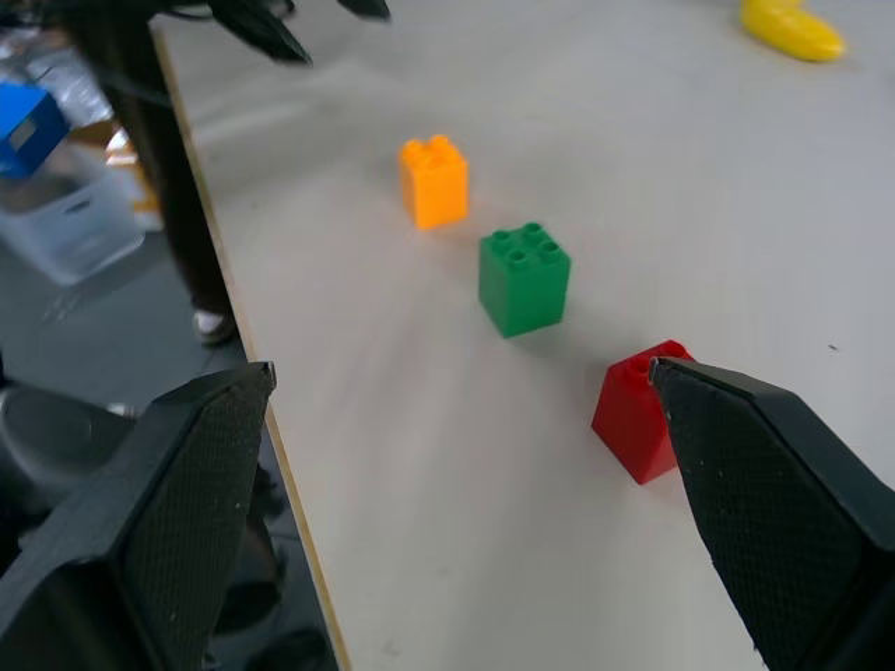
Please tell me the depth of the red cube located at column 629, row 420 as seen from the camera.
202 mm.

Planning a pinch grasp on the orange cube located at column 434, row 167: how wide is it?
40 mm.

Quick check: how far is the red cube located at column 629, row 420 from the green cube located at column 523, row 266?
80 mm.

